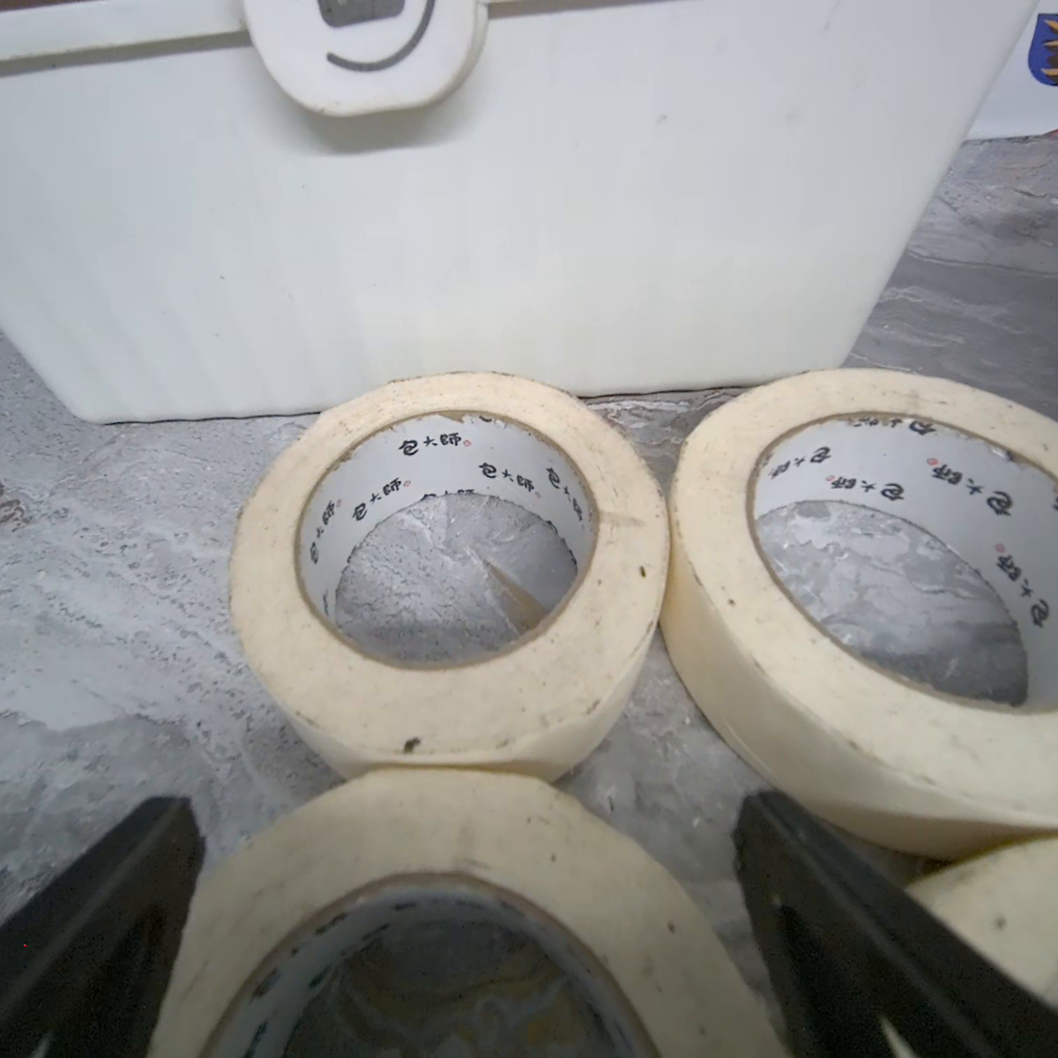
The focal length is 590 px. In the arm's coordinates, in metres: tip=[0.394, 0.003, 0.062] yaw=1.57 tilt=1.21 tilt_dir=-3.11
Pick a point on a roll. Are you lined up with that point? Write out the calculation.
Roll: pixel (455, 881)
Spot straight below the gripper: (473, 860)
Offset right in the image: about -0.003 m
Offset up in the image: about -0.003 m
Image right, in the arm's axes = (cos(yaw), sin(yaw)) = (cos(1.57), sin(1.57)) = (0.001, 1.000)
Image up, in the arm's axes = (-sin(yaw), cos(yaw)) = (-1.000, 0.001)
Move = offset right * image right + offset up * image up = -0.003 * (0.001, 1.000) + (-0.003) * (-1.000, 0.001) = (0.003, -0.003) m
New position = tip + move = (0.394, 0.003) + (0.003, -0.003) = (0.397, 0.000) m
Length of the move = sqrt(0.003^2 + (-0.003)^2) = 0.004 m
Lined up (within 0.02 m)? 0.004 < 0.02, so yes
